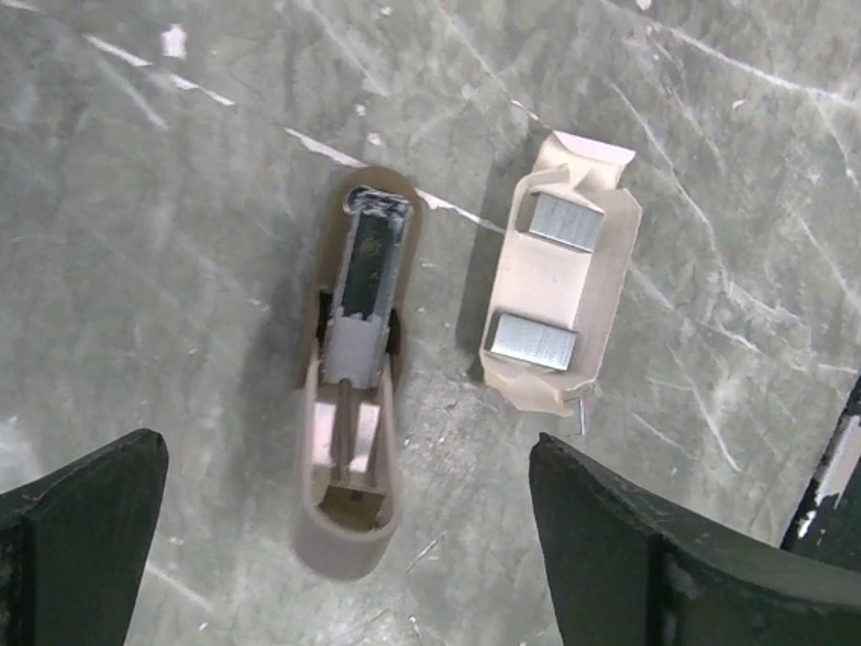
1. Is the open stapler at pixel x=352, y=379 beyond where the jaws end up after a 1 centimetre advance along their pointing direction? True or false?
true
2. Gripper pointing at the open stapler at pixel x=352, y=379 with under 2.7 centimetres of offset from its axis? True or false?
true
